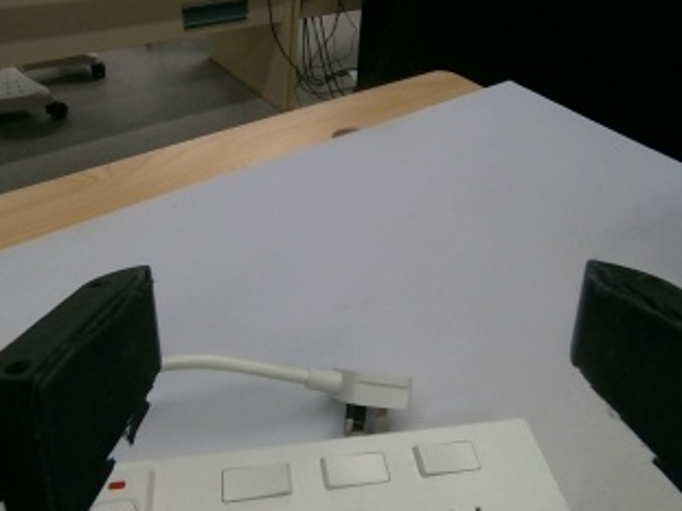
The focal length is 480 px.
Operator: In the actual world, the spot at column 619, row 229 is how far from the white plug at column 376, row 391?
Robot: 30.0 centimetres
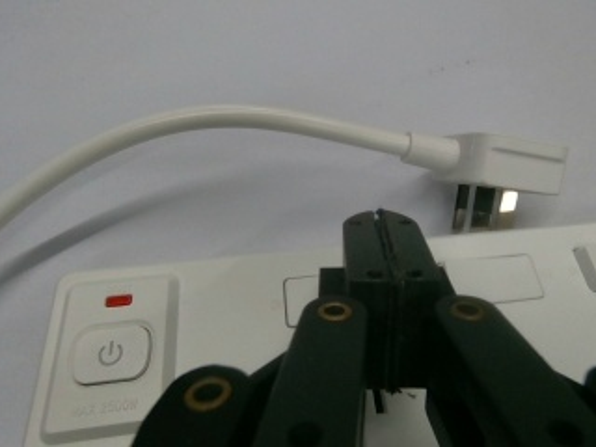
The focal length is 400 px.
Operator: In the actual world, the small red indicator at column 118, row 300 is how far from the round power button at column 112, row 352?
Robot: 1.3 centimetres
